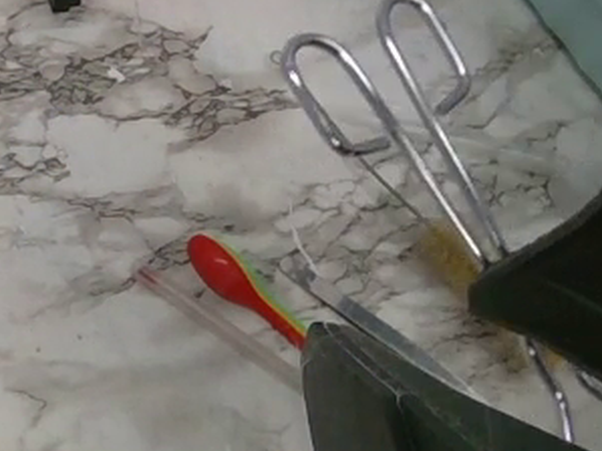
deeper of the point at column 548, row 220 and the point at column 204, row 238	the point at column 548, row 220
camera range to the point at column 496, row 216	463 mm
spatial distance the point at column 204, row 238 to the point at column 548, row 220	186 mm
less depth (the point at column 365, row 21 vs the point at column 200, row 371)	the point at column 200, row 371
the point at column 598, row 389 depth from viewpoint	447 mm
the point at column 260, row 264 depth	402 mm
